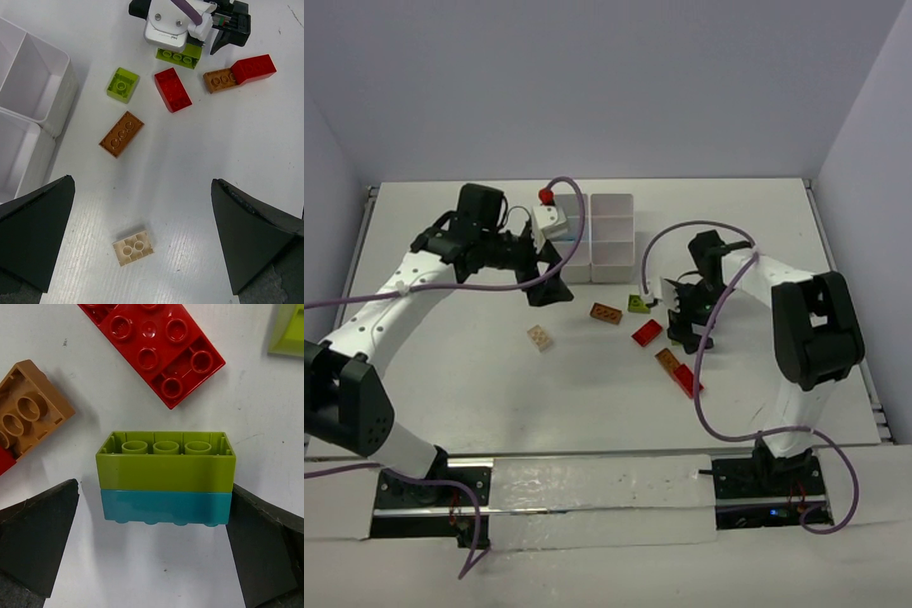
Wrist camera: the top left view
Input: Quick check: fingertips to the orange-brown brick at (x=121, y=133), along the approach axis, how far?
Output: 16.5 centimetres ahead.
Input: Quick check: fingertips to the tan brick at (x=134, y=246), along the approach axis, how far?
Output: 2.8 centimetres ahead.
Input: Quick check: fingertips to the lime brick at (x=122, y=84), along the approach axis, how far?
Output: 22.2 centimetres ahead.
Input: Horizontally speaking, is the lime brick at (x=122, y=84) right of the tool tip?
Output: no
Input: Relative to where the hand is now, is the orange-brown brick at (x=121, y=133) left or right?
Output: Pretty sure it's left.
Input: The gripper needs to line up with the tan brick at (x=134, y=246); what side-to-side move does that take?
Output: For the tan brick at (x=134, y=246): 1.6 centimetres left.
